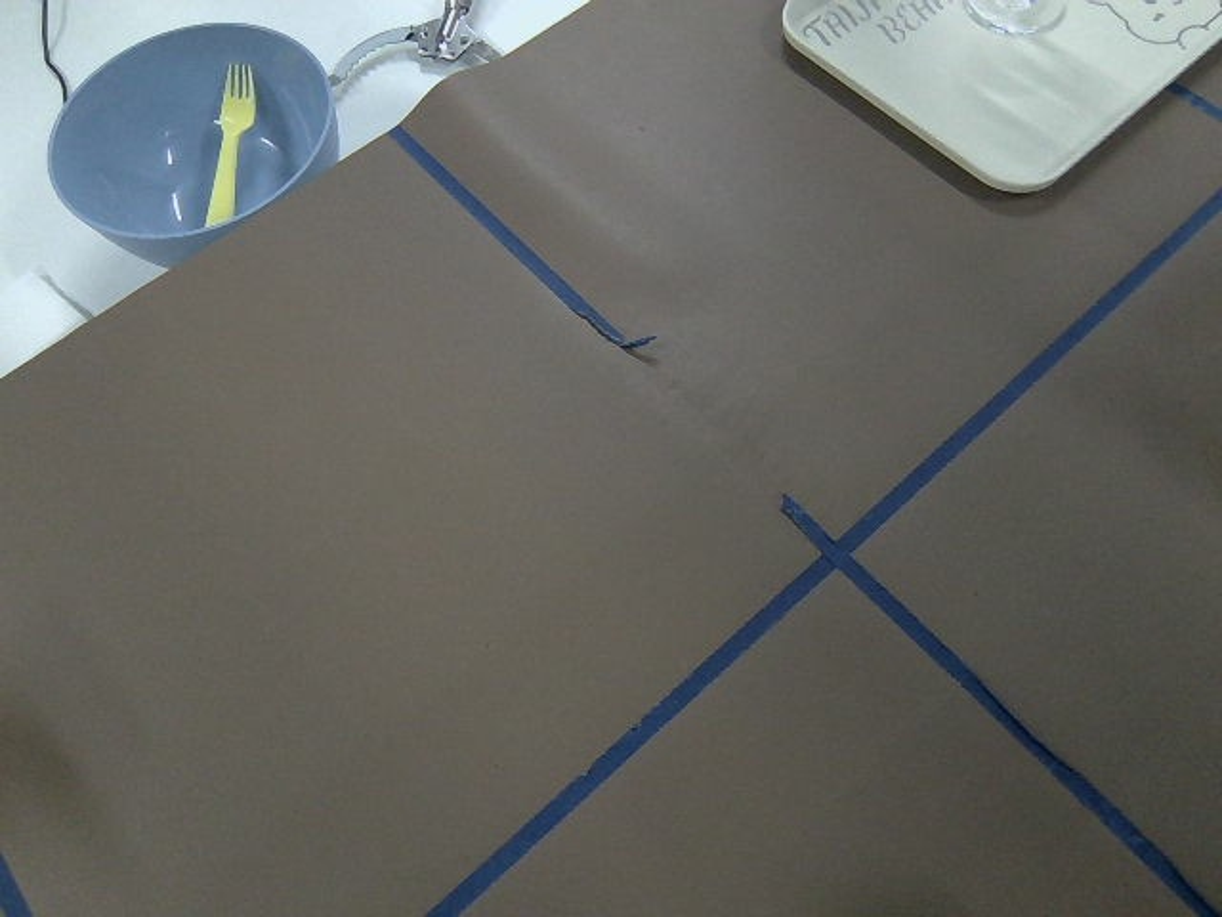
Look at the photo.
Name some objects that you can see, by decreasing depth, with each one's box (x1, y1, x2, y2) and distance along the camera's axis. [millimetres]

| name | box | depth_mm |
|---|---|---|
| metal clamp | [328, 0, 500, 88] | 725 |
| yellow fork | [204, 65, 256, 225] | 663 |
| blue bowl | [48, 23, 338, 266] | 642 |
| white tray | [783, 0, 1222, 193] | 568 |

